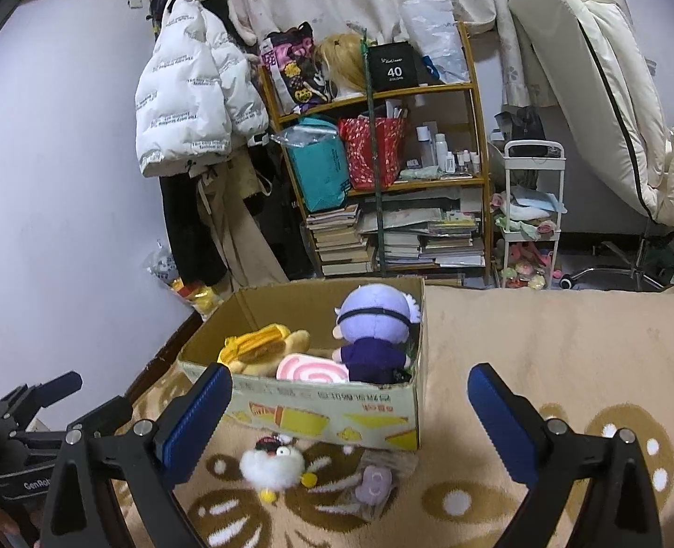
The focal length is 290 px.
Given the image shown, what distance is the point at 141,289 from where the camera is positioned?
1018 mm

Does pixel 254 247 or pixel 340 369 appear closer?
pixel 340 369

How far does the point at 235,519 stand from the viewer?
204 millimetres

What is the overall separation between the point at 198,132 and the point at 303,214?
0.519 metres

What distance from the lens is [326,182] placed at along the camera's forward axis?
957 mm

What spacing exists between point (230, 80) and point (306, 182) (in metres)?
0.450

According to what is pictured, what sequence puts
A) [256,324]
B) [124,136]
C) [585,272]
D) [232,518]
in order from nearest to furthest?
[232,518]
[256,324]
[585,272]
[124,136]

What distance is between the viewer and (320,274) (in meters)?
1.239

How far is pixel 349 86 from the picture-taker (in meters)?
0.846

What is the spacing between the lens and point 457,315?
387mm

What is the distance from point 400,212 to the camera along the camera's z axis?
3.418 ft

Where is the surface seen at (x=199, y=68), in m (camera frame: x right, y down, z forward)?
(-0.410, -0.605, 0.622)

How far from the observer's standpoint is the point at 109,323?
881 millimetres

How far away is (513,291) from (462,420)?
0.806 ft

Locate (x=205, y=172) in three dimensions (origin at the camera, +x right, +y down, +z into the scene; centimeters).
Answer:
(-47.1, -36.0, 91.1)

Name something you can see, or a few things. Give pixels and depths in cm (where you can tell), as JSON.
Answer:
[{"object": "white plush", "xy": [272, 462], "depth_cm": 22.4}, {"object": "clear bag", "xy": [375, 481]}]

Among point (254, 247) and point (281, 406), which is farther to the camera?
point (254, 247)

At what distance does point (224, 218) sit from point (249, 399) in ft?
2.979
